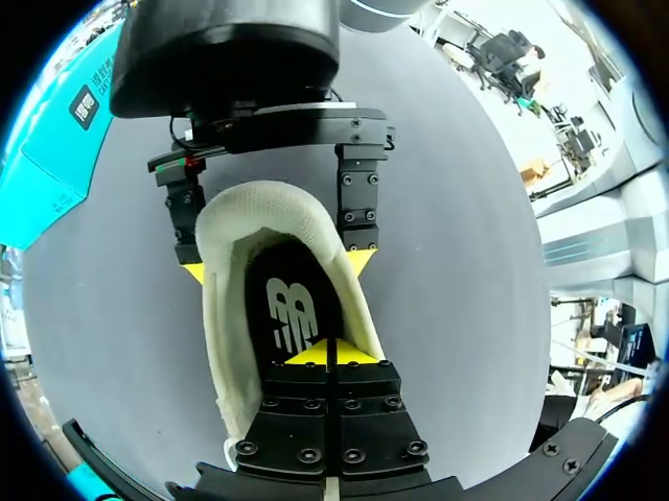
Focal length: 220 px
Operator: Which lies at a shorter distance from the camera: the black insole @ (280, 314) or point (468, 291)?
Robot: The black insole @ (280, 314).
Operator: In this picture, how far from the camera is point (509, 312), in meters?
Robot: 0.214 m.
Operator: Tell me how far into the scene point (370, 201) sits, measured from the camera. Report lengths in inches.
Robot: 4.5 in.
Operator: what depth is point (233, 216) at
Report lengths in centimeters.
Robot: 6.5 cm.
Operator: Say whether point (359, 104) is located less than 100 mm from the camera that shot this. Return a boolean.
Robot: False
